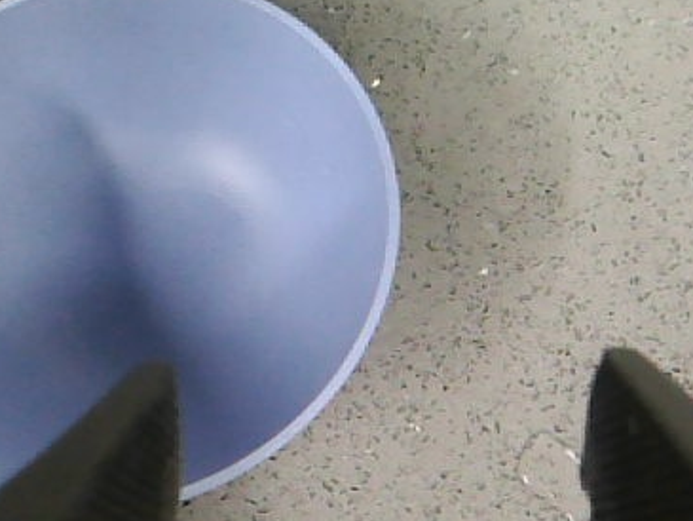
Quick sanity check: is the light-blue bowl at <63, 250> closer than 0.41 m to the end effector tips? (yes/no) yes
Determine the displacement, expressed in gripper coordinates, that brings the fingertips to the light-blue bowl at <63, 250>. left 0.106 m, down 0.061 m and forward 0.180 m
